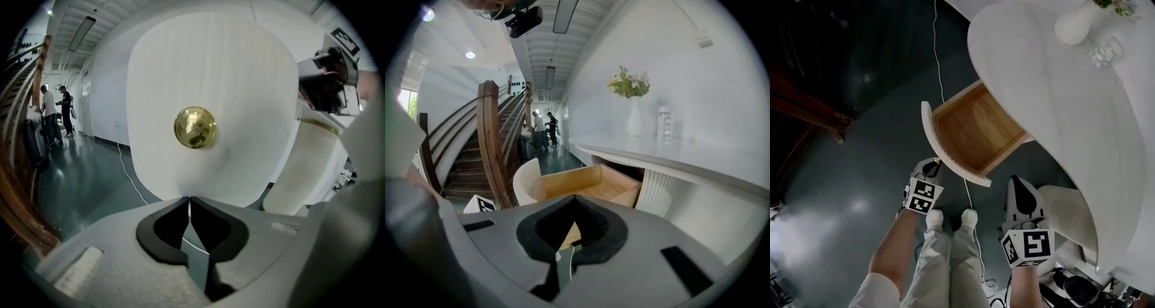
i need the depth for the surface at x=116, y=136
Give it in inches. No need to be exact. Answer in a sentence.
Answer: The surface at x=116, y=136 appears at a camera distance of 50 inches.
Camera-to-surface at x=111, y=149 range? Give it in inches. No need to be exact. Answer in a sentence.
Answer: Seen from the camera, the surface at x=111, y=149 lies at a depth of 47 inches.
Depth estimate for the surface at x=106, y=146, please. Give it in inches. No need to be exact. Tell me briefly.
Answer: The depth of the surface at x=106, y=146 is 50 inches.
